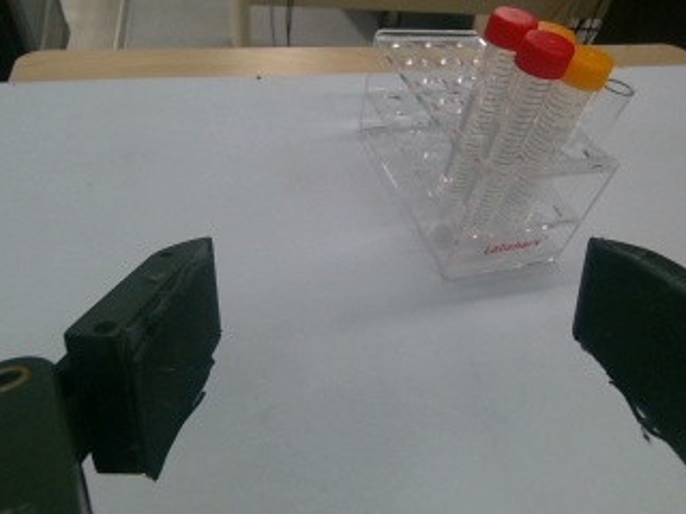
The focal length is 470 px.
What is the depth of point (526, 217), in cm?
24.4
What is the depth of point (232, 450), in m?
0.182
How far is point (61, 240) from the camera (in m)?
0.244
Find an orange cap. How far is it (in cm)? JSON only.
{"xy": [590, 67], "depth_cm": 19.0}
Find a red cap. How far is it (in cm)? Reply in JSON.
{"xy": [502, 33], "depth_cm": 19.6}
